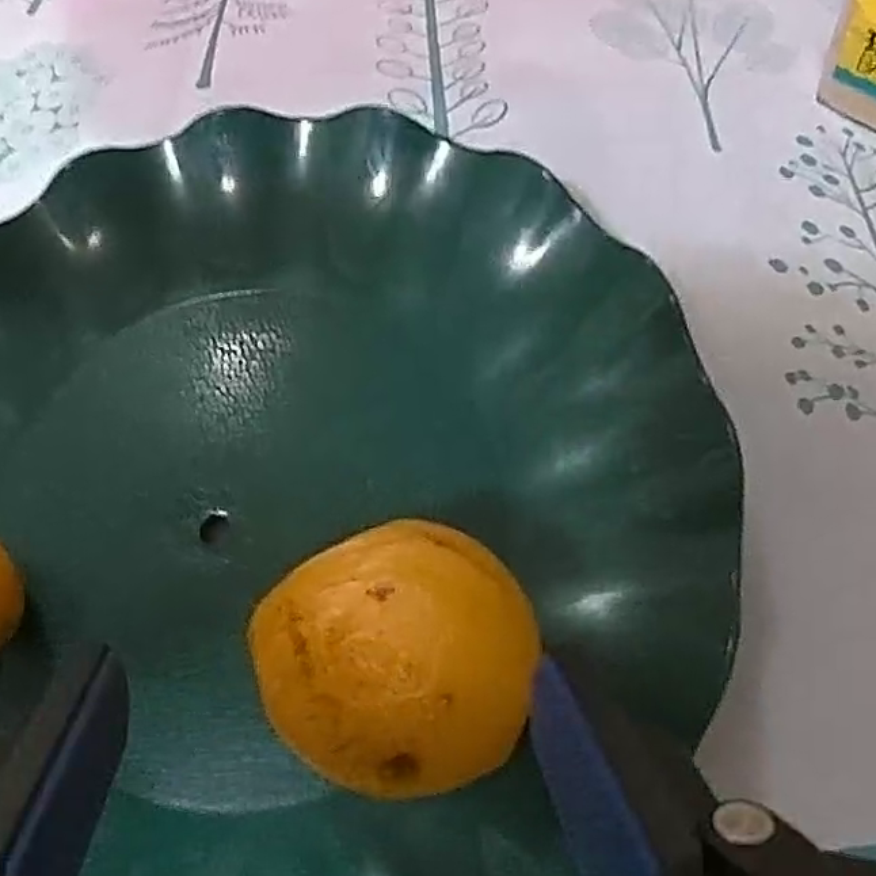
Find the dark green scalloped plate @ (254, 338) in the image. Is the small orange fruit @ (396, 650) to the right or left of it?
Right
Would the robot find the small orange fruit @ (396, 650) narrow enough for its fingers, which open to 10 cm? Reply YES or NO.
YES
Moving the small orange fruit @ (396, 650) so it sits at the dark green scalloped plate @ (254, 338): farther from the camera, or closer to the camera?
Farther
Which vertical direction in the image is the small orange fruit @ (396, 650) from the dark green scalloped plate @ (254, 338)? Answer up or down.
Down
